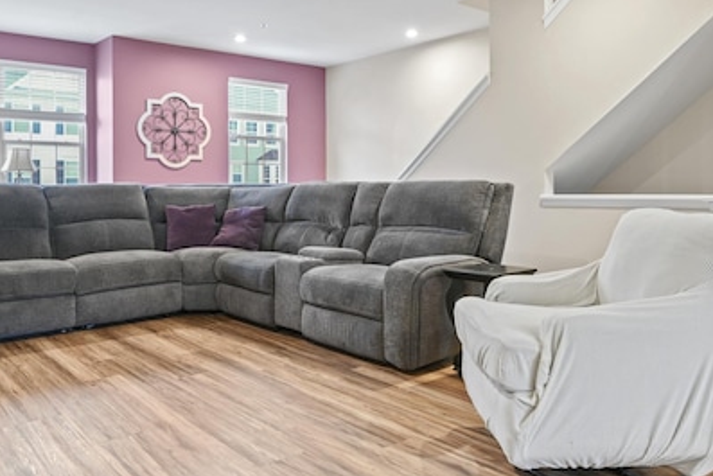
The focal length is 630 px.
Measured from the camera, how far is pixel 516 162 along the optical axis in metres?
4.83

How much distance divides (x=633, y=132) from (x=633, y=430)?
2.92 meters

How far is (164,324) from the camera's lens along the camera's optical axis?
4.73 metres

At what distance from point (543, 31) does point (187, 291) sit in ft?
11.0

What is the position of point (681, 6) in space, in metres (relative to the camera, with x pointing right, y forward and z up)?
(1.92, 3.66, 1.37)

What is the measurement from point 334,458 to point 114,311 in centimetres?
283

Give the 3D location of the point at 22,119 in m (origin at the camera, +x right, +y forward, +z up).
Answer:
(-3.60, 6.88, 1.28)

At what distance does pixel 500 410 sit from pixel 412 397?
93 cm

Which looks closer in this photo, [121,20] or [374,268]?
[374,268]

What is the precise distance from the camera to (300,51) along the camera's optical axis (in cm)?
766

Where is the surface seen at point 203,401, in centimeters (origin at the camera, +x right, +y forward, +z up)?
(-72, 300, -78)

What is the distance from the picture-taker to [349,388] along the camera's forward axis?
3.19 metres

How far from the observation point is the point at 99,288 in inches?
178

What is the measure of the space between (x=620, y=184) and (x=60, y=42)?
19.8 ft

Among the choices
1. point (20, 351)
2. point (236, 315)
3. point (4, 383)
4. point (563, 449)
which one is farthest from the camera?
point (236, 315)

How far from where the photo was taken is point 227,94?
7.80 metres

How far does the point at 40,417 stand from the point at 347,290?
170 centimetres

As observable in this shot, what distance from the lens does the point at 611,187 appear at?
470 centimetres

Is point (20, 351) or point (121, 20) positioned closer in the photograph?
point (20, 351)

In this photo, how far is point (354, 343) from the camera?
3.70 meters

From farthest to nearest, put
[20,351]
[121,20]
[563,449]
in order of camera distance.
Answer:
[121,20]
[20,351]
[563,449]

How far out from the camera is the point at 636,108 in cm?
411

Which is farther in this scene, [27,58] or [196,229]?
[27,58]
